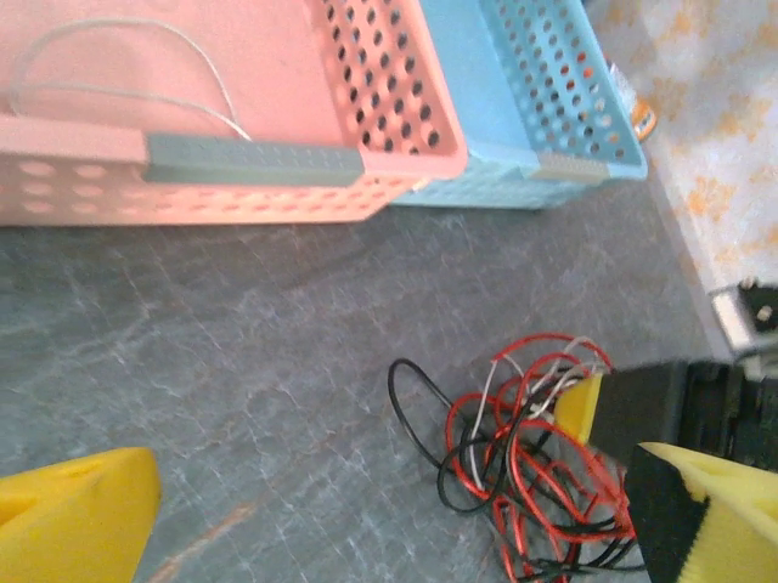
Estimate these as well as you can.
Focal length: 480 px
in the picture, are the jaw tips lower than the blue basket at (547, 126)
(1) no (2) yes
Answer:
(2) yes
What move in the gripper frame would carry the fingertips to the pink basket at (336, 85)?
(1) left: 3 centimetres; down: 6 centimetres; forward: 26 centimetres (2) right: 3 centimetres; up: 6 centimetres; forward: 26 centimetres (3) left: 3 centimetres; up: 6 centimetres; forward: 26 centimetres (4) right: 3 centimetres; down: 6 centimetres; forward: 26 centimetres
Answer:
(3) left: 3 centimetres; up: 6 centimetres; forward: 26 centimetres
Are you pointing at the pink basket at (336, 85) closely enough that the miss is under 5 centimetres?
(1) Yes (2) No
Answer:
(2) No
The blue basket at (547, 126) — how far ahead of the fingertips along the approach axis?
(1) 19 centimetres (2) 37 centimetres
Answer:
(2) 37 centimetres
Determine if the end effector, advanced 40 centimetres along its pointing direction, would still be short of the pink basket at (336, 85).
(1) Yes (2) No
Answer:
(2) No
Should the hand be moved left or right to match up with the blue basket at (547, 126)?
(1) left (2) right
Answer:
(2) right
